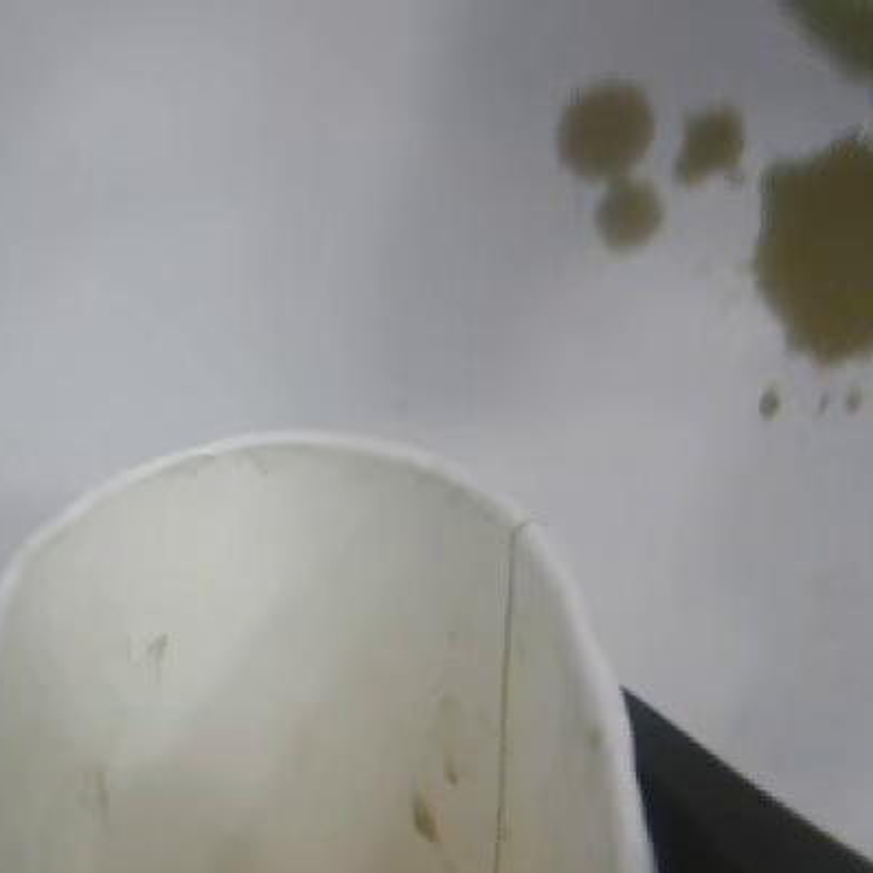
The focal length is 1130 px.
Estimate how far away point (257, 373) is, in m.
0.236
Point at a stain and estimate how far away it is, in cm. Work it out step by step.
Position in the image: (860, 246)
Opposite edges: (858, 137), (868, 356)
Size in the image = √((868 − 858)² + (356 − 137)²) = 219 px
True size ≈ 3.9 cm
Distance = focal length × true size / size in the image = 1130 × 3.9 / 219 = 20.1 cm
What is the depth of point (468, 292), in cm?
23.1
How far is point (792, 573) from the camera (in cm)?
22.6
